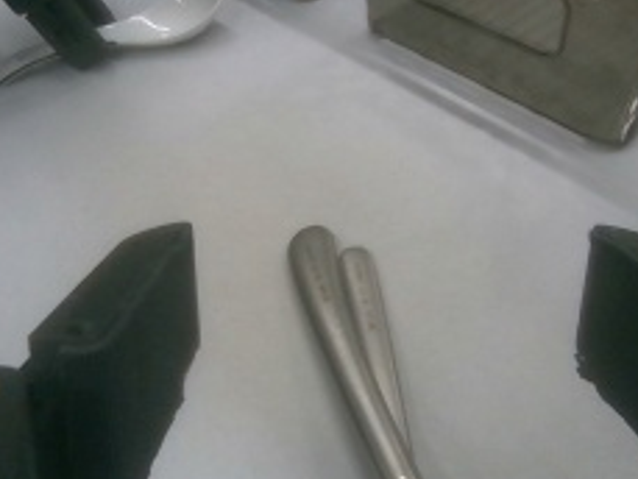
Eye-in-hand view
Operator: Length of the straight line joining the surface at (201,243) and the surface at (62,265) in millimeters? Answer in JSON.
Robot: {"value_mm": 56}
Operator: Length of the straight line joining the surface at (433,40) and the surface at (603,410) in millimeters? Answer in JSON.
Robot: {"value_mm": 186}
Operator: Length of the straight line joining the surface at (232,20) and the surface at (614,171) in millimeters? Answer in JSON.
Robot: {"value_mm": 222}
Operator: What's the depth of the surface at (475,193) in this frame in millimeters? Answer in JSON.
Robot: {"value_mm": 243}
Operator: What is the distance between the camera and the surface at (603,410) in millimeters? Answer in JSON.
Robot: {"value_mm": 182}
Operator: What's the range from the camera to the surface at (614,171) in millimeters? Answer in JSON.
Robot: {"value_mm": 243}
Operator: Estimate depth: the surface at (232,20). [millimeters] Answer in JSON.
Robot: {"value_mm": 347}
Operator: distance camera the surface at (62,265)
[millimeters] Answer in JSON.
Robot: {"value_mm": 241}
